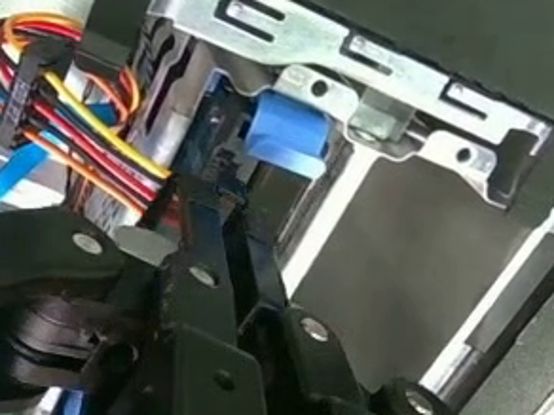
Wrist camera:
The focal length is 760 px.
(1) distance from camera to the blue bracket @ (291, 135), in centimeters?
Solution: 15.9
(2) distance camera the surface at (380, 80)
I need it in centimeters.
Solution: 14.8
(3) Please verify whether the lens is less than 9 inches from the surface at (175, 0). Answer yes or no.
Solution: yes
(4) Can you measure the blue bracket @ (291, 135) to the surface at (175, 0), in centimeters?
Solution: 3.9
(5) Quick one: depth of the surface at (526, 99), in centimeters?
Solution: 15.1
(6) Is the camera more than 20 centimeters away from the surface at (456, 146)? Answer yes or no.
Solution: no
